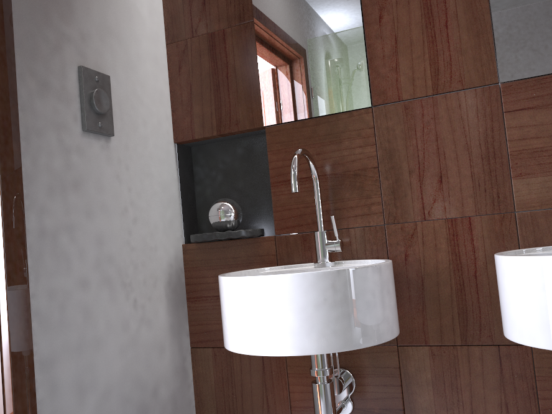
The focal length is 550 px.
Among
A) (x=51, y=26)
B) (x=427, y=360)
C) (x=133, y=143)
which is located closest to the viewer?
(x=51, y=26)

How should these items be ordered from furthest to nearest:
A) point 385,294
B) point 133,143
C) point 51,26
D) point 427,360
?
point 133,143 → point 427,360 → point 51,26 → point 385,294

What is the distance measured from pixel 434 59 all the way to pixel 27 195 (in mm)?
1037

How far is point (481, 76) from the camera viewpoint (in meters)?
1.38

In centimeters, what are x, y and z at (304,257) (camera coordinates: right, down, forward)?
(8, 14, 155)

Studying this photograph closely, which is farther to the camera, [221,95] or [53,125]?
[221,95]

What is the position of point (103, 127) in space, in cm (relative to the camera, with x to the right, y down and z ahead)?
(-44, -20, 140)

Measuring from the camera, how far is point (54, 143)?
1.25 m

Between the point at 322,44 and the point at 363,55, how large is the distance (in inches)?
5.0

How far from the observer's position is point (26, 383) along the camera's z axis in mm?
1105

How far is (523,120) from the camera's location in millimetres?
1346

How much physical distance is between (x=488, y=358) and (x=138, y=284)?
2.99 ft

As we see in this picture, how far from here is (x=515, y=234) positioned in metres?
1.35

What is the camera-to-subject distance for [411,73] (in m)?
1.45

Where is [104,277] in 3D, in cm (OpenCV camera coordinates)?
(-43, 18, 136)

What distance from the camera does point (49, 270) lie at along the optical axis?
120cm

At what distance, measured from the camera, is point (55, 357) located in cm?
119

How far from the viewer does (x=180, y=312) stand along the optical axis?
1655mm

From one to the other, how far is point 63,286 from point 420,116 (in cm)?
97

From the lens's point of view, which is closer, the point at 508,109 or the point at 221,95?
the point at 508,109

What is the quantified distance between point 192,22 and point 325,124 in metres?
0.55

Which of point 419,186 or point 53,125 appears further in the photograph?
point 419,186

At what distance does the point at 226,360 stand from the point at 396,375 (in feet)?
1.64
